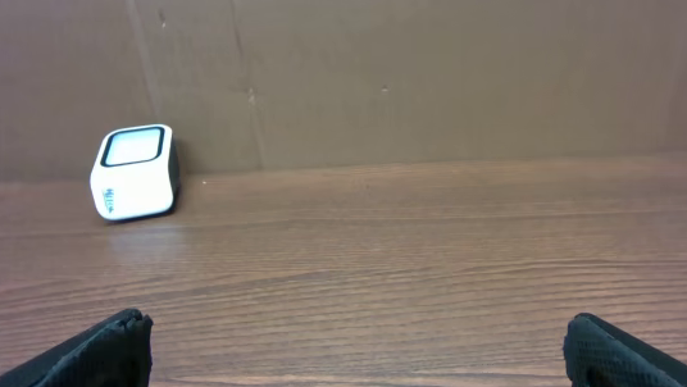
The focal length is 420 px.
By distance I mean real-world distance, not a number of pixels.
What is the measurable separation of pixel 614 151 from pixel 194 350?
622 millimetres

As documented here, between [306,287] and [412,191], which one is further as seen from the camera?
[412,191]

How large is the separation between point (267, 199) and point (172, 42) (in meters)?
0.254

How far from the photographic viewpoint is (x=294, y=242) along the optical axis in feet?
1.524

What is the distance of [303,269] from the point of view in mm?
420

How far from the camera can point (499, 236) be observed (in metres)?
0.442

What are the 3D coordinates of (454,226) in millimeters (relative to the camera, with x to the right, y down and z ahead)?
(126, 37, 468)

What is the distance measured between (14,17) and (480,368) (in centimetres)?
71.5

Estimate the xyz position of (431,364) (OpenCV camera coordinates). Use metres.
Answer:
(0.065, 0.126, 0.306)

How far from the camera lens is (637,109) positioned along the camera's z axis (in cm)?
57.3

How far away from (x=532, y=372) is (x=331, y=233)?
9.88 inches

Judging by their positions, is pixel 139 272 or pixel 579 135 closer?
pixel 139 272

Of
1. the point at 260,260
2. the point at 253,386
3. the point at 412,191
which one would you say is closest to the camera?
the point at 253,386

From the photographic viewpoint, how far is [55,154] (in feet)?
2.213

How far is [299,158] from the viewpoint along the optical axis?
0.646m

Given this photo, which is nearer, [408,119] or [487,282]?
[487,282]

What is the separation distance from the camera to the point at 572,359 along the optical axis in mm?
92

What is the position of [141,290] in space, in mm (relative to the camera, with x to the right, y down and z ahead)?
(-195, 93, 415)

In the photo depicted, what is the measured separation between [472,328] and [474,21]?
40.1 centimetres

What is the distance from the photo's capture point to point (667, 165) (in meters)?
0.555

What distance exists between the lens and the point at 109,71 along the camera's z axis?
0.603 m

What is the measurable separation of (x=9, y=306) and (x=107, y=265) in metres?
0.084

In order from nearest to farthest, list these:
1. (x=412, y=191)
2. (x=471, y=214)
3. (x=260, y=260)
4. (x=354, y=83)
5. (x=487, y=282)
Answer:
(x=487, y=282), (x=260, y=260), (x=471, y=214), (x=412, y=191), (x=354, y=83)
